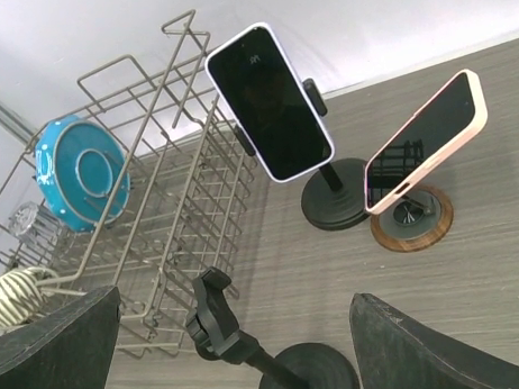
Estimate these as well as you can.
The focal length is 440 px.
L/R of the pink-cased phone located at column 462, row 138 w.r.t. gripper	right
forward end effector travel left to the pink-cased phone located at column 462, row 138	22.4 cm
